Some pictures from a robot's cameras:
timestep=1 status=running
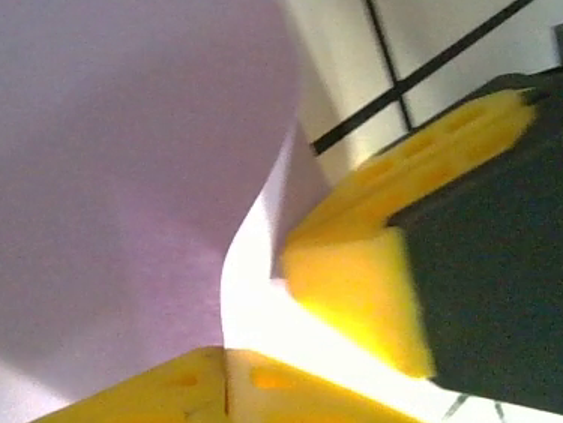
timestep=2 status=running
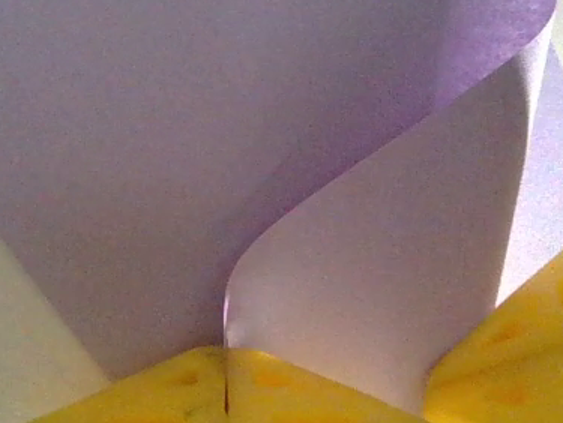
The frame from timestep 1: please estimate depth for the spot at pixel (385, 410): Approximately 3.0 in
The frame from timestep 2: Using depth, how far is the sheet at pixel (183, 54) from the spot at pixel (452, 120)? Approximately 2.0 in
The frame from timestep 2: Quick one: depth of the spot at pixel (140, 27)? Approximately 3.2 in
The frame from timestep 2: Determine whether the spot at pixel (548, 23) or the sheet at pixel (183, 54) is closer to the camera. The sheet at pixel (183, 54)
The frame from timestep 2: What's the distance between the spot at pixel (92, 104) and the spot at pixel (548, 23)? Approximately 3.3 in
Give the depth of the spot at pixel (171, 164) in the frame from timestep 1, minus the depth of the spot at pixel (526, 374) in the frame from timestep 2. 1.6 in
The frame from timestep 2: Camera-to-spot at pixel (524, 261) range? Approximately 4.7 in
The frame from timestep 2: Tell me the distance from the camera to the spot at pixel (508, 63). Approximately 4.4 in
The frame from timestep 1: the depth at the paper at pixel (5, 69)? Approximately 3.9 in
